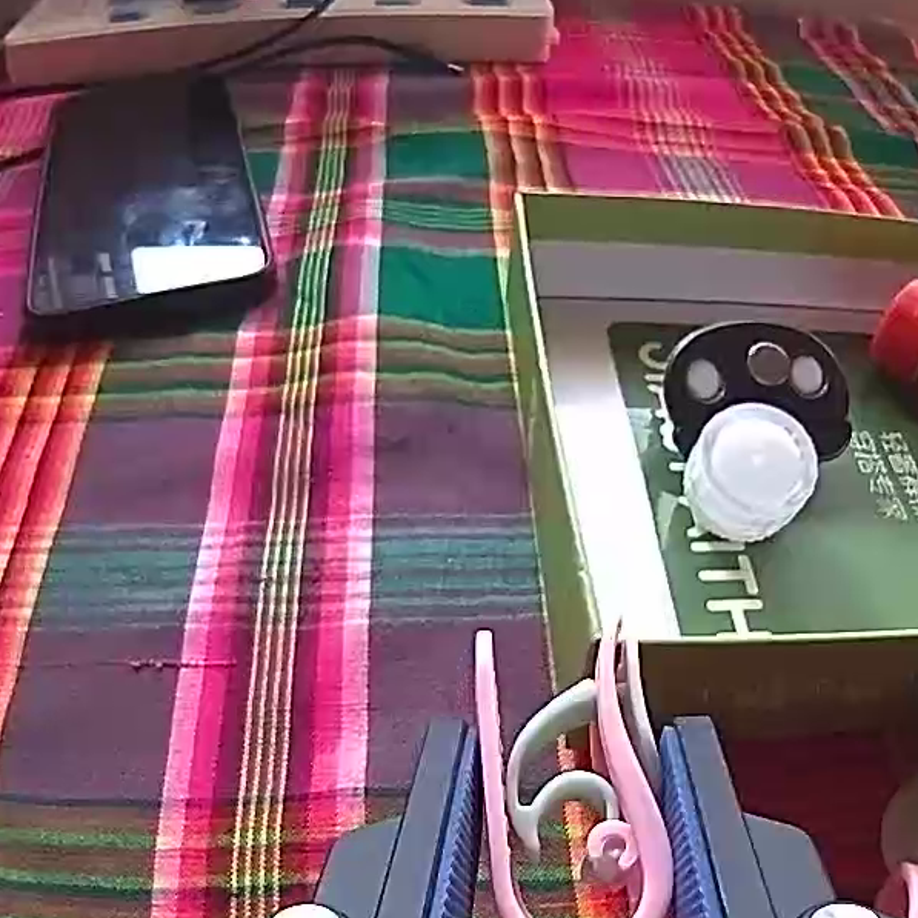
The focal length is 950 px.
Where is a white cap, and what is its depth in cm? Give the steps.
Pixel: (754, 468)
Edges: (719, 537), (782, 410)
Span in the image = sqrt((782 - 719)^2 + (537 - 410)^2) = 142 px
Actual span ≈ 3.1 cm
Distance = focal length * actual span / span in the image = 950 * 3.1 / 142 = 20.7 cm
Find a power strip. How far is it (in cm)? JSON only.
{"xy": [279, 14], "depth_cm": 36.3}
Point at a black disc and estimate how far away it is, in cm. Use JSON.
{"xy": [754, 372], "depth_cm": 21.9}
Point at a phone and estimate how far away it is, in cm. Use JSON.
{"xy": [146, 214], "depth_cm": 26.7}
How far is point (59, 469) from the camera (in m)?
0.209
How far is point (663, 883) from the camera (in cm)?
11.1
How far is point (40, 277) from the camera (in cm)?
24.2
